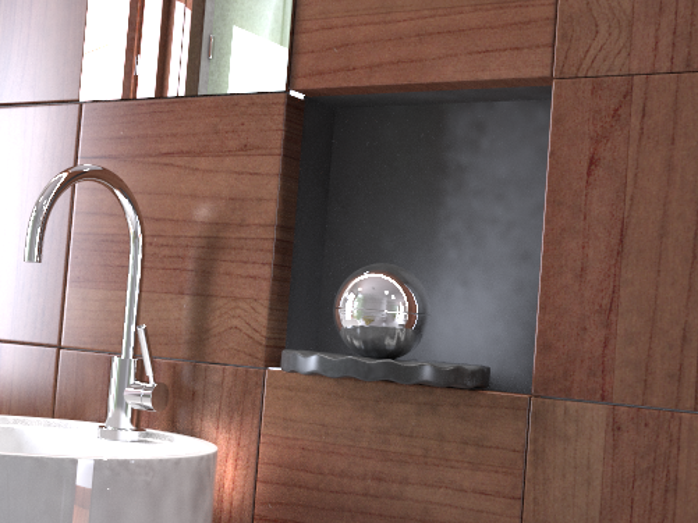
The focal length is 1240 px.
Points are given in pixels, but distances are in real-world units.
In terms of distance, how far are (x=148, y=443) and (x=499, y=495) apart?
41 cm

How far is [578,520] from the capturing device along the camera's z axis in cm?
120

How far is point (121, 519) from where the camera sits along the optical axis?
3.72 ft

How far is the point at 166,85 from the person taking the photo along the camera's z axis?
1.50 metres

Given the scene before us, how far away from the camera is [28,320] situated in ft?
5.20

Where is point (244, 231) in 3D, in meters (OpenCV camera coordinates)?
(-0.12, -0.03, 1.43)

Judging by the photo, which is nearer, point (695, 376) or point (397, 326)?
point (695, 376)

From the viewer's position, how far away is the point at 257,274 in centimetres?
141

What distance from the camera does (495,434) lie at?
4.10 ft

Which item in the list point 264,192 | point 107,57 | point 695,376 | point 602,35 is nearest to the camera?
point 695,376

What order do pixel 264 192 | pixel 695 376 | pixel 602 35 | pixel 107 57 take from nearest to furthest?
pixel 695 376, pixel 602 35, pixel 264 192, pixel 107 57

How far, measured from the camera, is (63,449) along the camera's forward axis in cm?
143

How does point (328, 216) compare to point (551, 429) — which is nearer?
point (551, 429)

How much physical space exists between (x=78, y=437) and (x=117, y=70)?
46 cm

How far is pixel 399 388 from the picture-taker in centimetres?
131

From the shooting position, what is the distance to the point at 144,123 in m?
1.52

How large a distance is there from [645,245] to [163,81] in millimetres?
627

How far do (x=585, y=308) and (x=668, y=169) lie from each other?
0.50 ft

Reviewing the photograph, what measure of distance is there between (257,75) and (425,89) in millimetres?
204

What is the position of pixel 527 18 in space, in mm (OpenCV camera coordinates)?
(181, -248, 1277)

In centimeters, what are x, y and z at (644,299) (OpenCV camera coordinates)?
(28, 4, 119)

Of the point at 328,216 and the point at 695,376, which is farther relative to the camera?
the point at 328,216

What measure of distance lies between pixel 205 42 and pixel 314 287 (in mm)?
322
